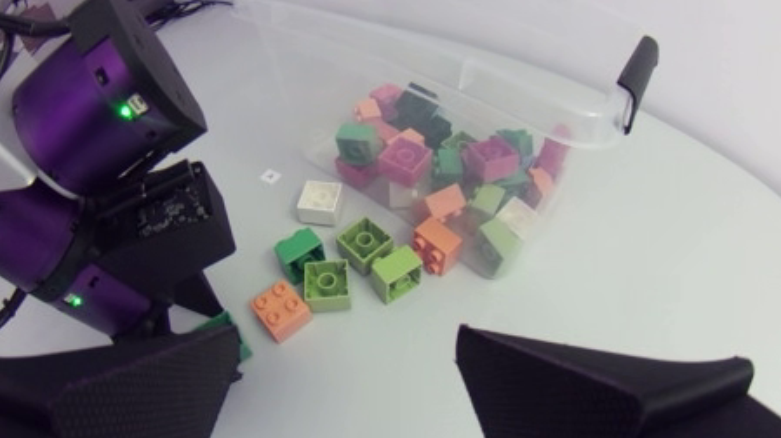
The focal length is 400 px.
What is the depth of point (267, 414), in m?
0.242
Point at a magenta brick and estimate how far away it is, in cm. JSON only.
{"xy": [406, 157], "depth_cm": 26.5}
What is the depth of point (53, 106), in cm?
11.3
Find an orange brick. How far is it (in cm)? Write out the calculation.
Pixel: (282, 311)
Edge pixels: (267, 291), (297, 331)
Span in pixels = √((297 − 267)² + (331 − 291)²) = 50 px
Actual span ≈ 3.6 cm
Distance = focal length × actual span / span in pixels = 400 × 3.6 / 50 = 28.8 cm
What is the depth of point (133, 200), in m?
0.164
